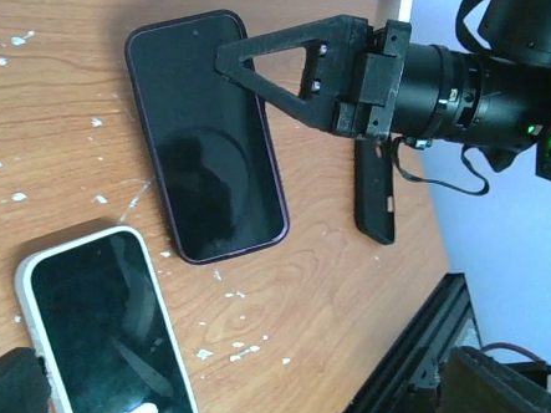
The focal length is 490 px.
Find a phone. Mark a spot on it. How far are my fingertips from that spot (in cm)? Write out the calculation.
Where the fingertips would meet: at (242, 377), depth ≈ 9.5 cm
Phone: at (205, 126), depth ≈ 31.5 cm
Forward = object depth − fingertip depth = 31.5 − 9.5 = 22.0 cm
Right of the fingertips ≈ -2.1 cm
Down from the fingertips ≈ -8.2 cm
Straight-line distance = √(forward² + right² + down²) = √(22.0² + (-2.1)² + (-8.2)²) = 23.6 cm
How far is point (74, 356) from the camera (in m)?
0.238
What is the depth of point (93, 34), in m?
0.298
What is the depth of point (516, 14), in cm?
26.0
